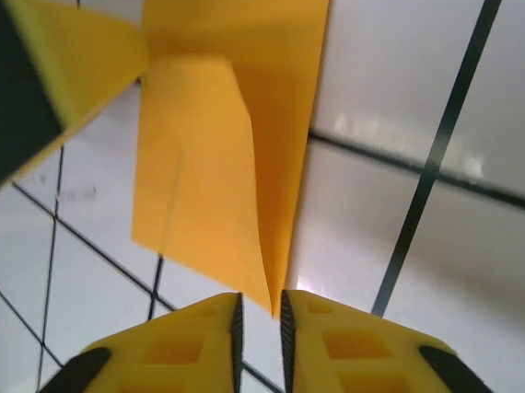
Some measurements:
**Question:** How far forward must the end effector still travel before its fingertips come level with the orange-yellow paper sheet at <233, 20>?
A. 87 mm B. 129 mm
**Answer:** A

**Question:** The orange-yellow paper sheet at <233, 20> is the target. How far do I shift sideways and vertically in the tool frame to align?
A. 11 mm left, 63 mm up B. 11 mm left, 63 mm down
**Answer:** A

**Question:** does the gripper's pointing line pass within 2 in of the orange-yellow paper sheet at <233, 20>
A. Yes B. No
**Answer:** B

